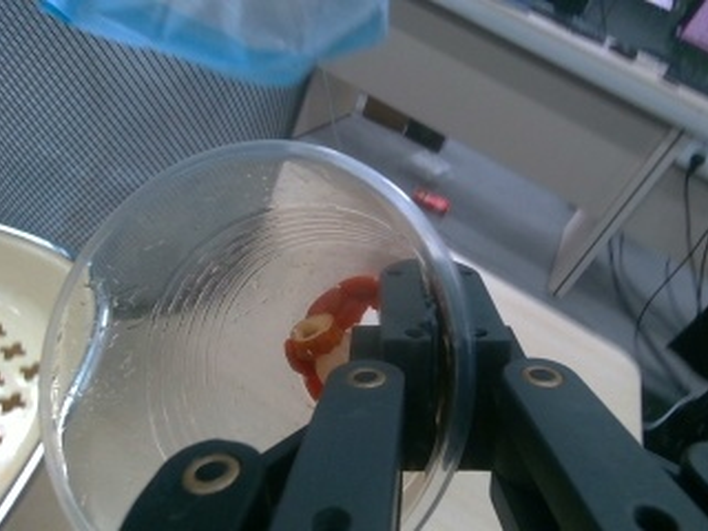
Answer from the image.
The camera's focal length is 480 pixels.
How long would a straight line from pixel (394,94) to pixel (602,111) be? I need it in feet. 2.1 feet
How far does the camera sit from pixel (569,122)? I need it in feet. 4.5 feet
what depth is pixel (479,184) at
I need it in feet. 6.9 feet
Which lies at a shorter distance from the camera: pixel (680,54) or pixel (695,149)? pixel (695,149)
What depth would a depth sensor at the camera report for pixel (602,111)? I need it in feet. 4.3 feet
What is the Euclidean distance between pixel (479,184) and pixel (680,54)? I need it in feet. 2.8 feet
